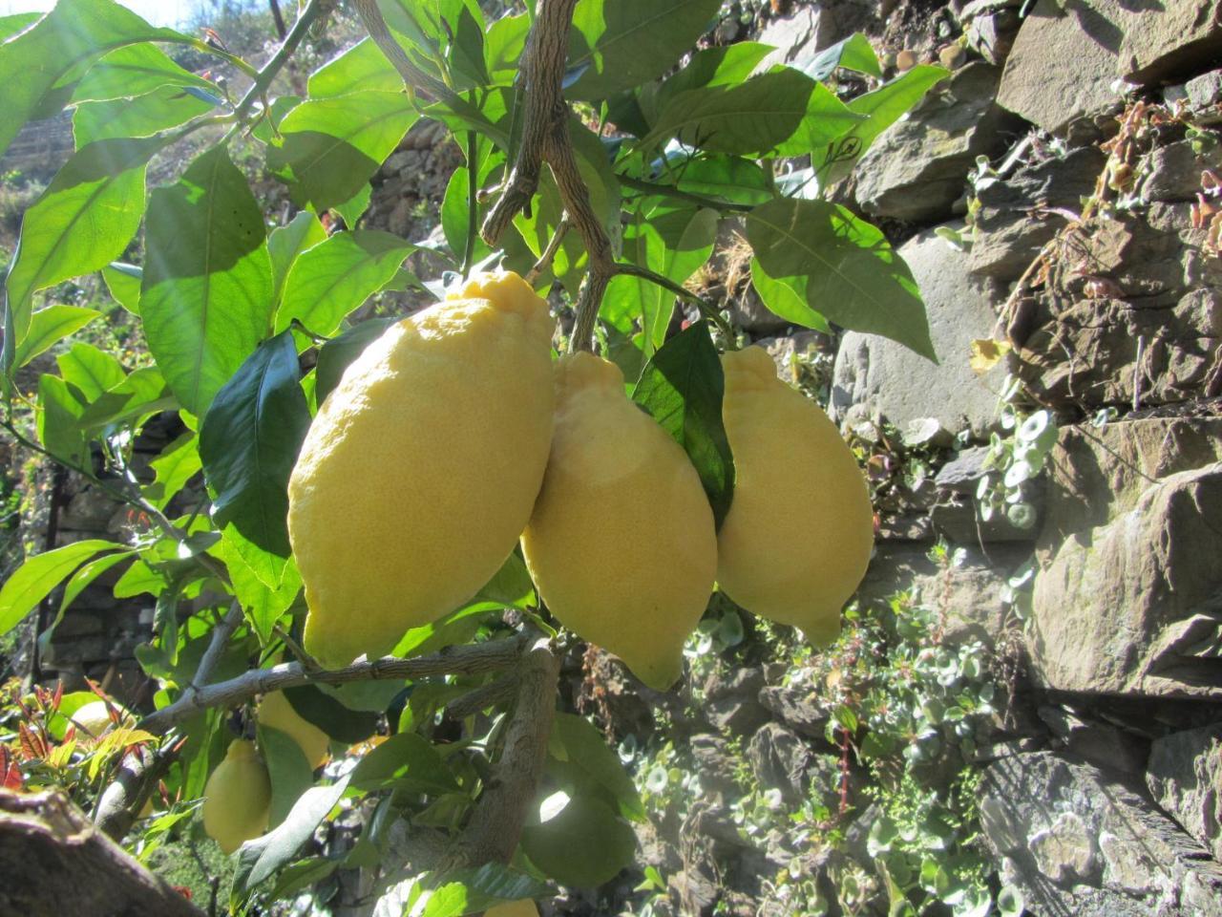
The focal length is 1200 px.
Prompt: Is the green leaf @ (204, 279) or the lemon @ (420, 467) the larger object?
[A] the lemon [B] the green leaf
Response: [A] the lemon

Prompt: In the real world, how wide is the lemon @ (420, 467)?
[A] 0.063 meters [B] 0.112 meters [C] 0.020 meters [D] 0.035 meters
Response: [A] 0.063 meters

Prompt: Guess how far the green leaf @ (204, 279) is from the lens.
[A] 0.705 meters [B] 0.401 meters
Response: [B] 0.401 meters

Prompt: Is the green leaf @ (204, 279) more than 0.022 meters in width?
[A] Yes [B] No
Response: [A] Yes

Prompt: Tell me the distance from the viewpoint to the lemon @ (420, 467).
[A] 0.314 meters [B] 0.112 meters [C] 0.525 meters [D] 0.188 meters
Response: [A] 0.314 meters

